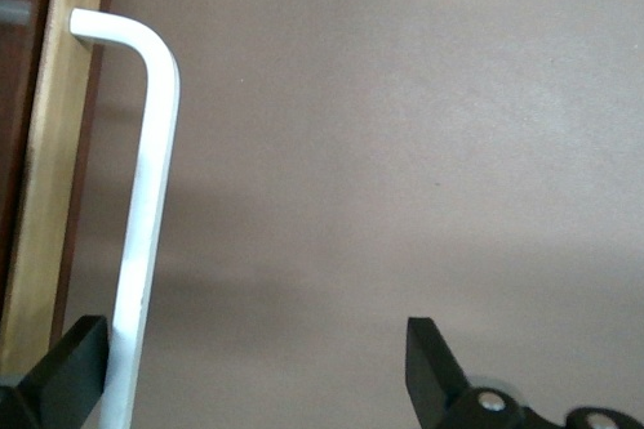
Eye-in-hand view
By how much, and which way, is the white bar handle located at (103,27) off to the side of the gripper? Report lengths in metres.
0.042 meters to the left
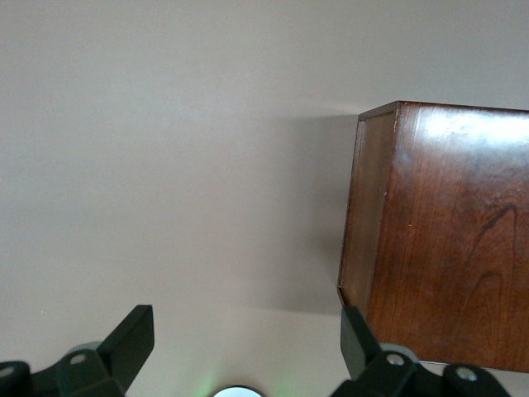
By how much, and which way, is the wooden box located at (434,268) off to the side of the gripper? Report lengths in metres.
0.228 meters to the right
